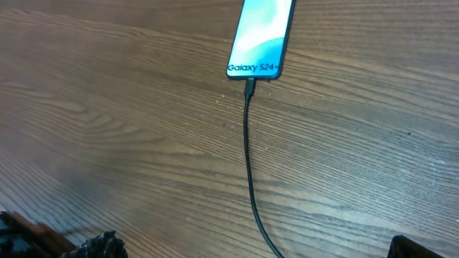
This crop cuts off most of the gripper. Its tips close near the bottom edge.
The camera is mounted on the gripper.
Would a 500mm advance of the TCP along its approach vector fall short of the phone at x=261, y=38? No
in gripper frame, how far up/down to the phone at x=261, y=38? Up: 56mm
